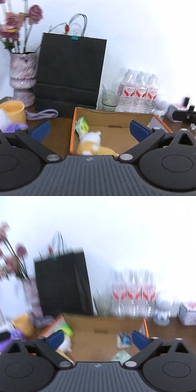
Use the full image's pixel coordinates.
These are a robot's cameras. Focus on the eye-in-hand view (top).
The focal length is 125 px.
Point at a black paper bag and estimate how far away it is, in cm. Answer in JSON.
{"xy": [71, 72], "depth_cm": 46.0}
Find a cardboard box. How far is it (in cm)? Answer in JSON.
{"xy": [124, 120], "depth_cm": 46.9}
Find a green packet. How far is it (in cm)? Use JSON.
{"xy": [82, 125], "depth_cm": 38.6}
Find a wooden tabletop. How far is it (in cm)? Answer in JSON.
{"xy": [59, 139], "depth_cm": 36.5}
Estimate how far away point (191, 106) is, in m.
0.529
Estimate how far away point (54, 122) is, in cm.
45.0
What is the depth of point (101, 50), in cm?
44.5
